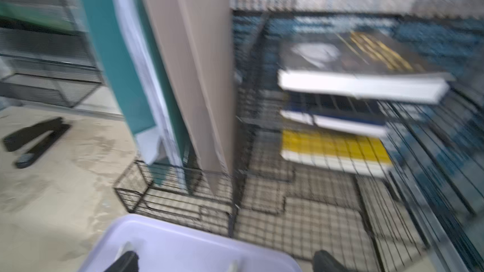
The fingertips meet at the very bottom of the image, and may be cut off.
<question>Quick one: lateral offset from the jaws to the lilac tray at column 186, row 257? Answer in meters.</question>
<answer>Left 0.062 m</answer>
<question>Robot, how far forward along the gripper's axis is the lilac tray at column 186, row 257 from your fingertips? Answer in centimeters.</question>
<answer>13.4 cm</answer>
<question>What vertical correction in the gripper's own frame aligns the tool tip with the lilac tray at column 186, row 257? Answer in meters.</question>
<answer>Down 0.171 m</answer>
